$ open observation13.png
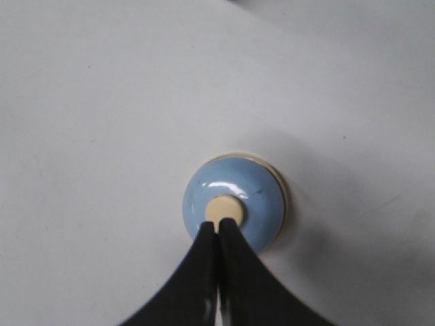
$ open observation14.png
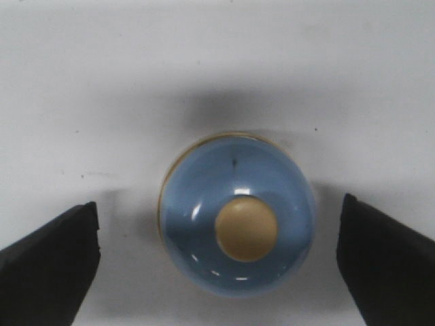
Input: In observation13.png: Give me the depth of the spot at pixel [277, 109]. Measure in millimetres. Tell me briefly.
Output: Close to 212 mm.
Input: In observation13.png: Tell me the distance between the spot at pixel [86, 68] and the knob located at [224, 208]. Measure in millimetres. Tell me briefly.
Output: About 149 mm apart.
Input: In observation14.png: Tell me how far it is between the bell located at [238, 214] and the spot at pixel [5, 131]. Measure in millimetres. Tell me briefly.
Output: About 105 mm, straight-line.
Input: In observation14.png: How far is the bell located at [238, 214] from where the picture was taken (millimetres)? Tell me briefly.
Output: It's about 106 mm away.
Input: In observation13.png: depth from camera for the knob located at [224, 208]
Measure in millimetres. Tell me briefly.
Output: Its depth is about 173 mm.
